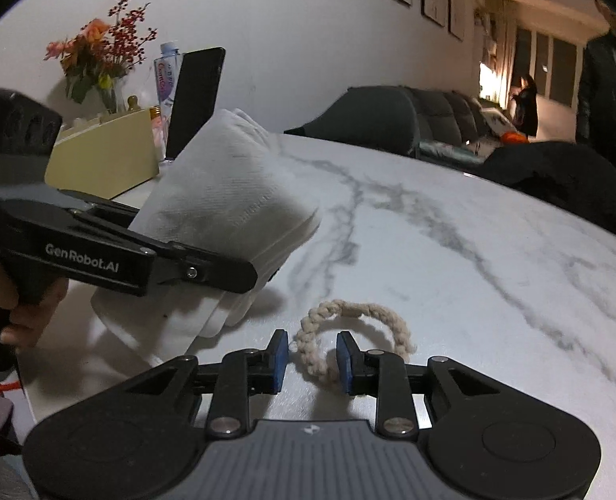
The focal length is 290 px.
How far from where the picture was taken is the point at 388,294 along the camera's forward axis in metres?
0.211

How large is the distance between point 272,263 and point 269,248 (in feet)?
0.039

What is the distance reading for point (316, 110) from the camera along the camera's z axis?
124.5 centimetres

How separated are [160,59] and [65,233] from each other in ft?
1.472

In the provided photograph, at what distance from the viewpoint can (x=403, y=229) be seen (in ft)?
0.939

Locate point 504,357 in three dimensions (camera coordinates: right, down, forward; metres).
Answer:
(0.131, 0.069, 0.155)

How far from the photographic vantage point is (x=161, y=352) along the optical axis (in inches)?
5.79

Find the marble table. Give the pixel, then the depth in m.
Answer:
(466, 251), 0.254 m

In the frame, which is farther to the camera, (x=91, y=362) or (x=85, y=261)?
(x=91, y=362)

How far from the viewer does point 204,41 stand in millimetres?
727

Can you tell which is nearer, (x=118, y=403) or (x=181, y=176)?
(x=118, y=403)

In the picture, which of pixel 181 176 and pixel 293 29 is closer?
pixel 181 176

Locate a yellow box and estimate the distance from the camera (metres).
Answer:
(105, 148), 0.339 metres

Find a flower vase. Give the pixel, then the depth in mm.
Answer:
[97,68], 449 mm

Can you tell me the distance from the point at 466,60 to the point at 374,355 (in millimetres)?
3614

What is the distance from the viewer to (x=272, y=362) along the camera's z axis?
0.333 ft

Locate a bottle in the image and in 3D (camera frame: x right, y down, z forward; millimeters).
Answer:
(165, 73), at (-236, -298, 386)

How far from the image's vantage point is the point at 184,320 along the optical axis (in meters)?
0.153

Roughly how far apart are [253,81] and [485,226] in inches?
37.95

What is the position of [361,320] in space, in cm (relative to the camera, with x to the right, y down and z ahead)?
(3.3, 4.4, 17.9)

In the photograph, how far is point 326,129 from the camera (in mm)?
1175
